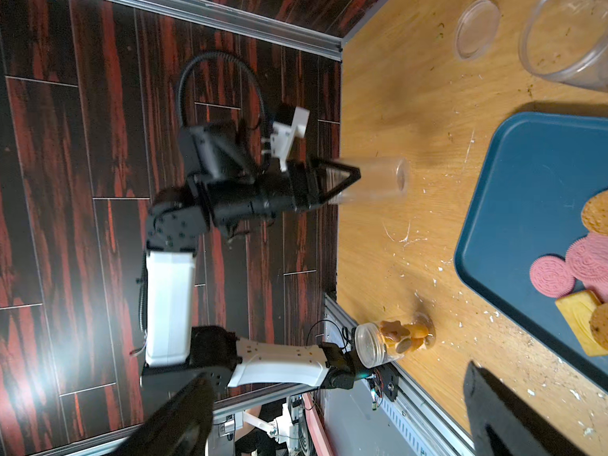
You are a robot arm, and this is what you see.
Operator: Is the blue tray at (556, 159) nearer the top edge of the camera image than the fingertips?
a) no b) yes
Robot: b
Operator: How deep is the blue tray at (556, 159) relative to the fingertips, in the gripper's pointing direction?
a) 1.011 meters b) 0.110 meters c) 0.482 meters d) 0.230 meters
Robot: d
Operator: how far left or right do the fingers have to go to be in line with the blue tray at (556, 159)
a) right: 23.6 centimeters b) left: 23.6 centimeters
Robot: a
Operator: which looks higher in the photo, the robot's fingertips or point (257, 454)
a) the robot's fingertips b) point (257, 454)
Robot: a
